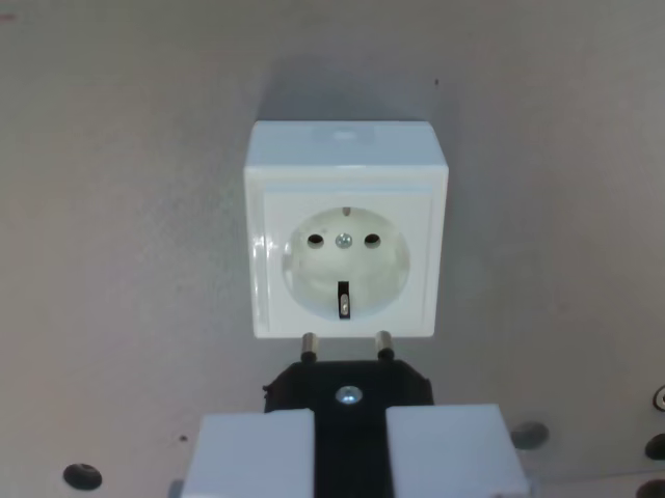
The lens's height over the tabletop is 8.8 inches.
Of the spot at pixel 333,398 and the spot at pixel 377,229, the spot at pixel 377,229 is lower.
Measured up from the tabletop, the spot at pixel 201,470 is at 5.9 inches.
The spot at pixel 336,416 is 5.3 inches above the tabletop.
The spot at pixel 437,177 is 1.8 inches above the tabletop.
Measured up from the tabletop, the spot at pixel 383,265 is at 1.5 inches.
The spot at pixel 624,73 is 0.0 inches above the tabletop.
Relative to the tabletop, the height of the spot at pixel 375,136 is 0.7 inches.
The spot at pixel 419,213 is 1.9 inches above the tabletop.
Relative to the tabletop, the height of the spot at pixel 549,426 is 0.0 inches.
